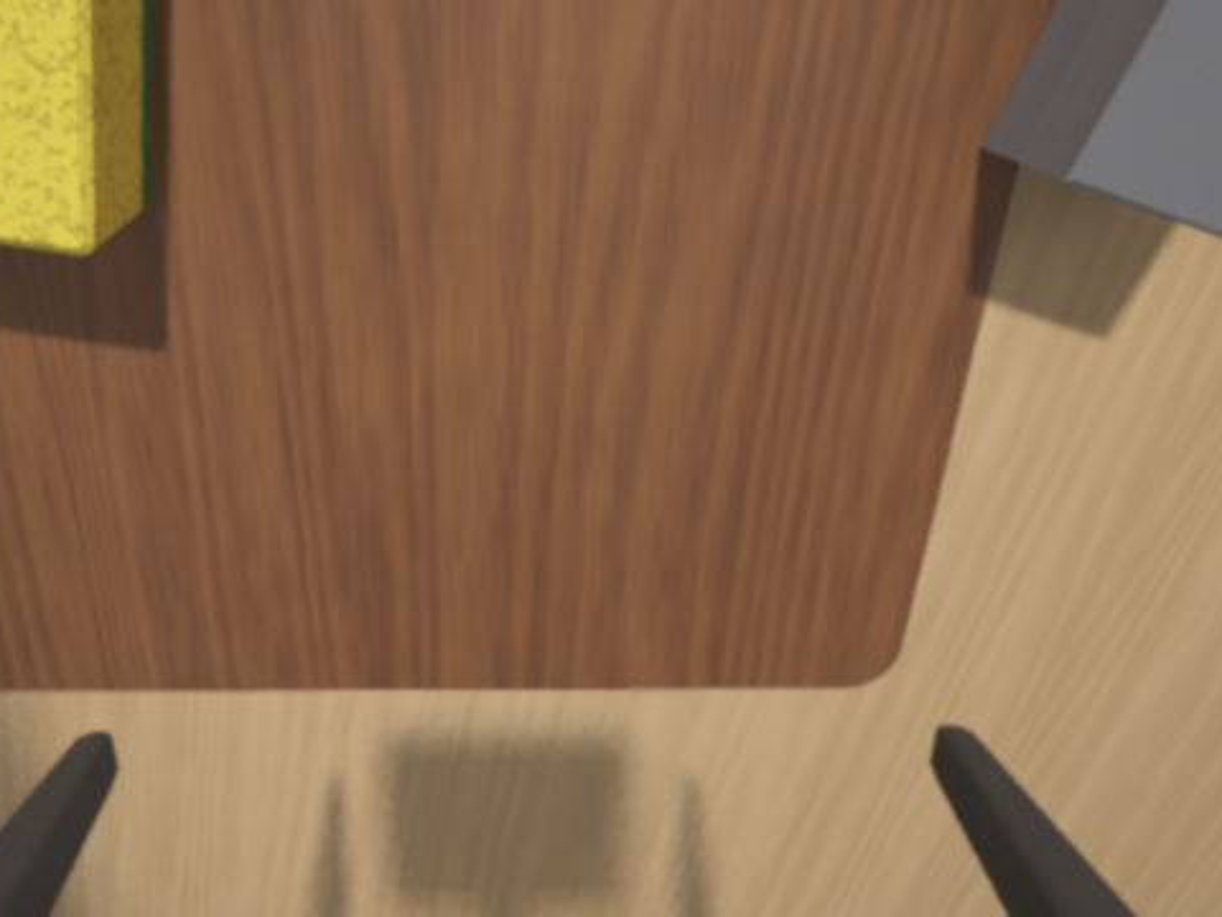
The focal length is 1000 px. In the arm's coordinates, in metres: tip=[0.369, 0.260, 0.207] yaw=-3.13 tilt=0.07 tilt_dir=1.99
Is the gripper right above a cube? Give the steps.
Cube: at (1164, 103)
Going straight down, the gripper lands at: (500, 319)
Offset right in the image ≈ 0.127 m
Offset up in the image ≈ 0.055 m
Image right, in the arm's axes = (cos(yaw), sin(yaw)) = (cos(-3.13), sin(-3.13)) = (-1.000, -0.012)
Image up, in the arm's axes = (-sin(yaw), cos(yaw)) = (0.012, -1.000)
Move = offset right · image right + offset up · image up = 0.127 · (-1.000, -0.012) + 0.055 · (0.012, -1.000) = (-0.126, -0.057) m
New position = tip + move = (0.369, 0.260) + (-0.126, -0.057) = (0.243, 0.203) m
Length of the move = √((-0.126)² + (-0.057)²) = 0.138 m
Lined up (within 0.02 m)? 0.138 ≥ 0.02, so no
